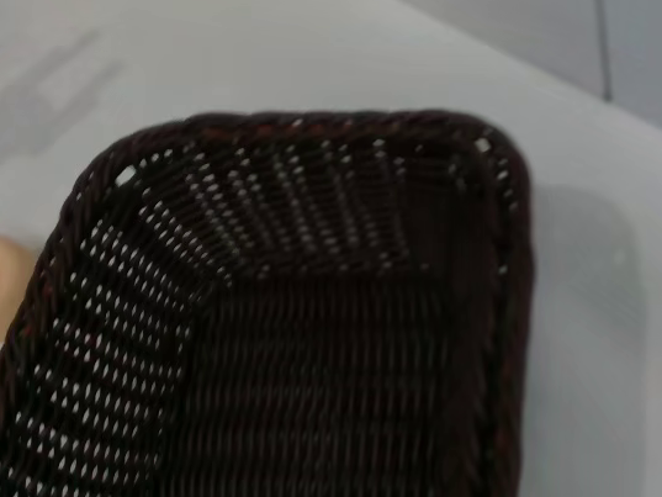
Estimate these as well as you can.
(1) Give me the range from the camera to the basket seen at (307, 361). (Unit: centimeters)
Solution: In camera coordinates, the basket seen at (307, 361) has a depth of 37.4 centimeters.
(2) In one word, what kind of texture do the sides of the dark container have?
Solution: Woven
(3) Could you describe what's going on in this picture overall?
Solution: A dark brown, empty wicker basket with rounded corners sits on a pale, whitish surface. Light shows through the gaps in its sides, and part of a tan, rounded shape peeks in at the left edge. The view is a little blurry and looks down into the basket.
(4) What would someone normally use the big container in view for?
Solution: It is normally used for holding, storing or carrying items such as bread or fruit.
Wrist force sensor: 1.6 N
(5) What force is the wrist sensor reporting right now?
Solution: The wrist force sensor is reporting 1.6 N.
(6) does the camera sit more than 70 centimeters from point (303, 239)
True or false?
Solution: False
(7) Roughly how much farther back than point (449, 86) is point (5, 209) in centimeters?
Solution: Measured from the camera, point (5, 209) sits behind point (449, 86) by 6.9 centimeters.
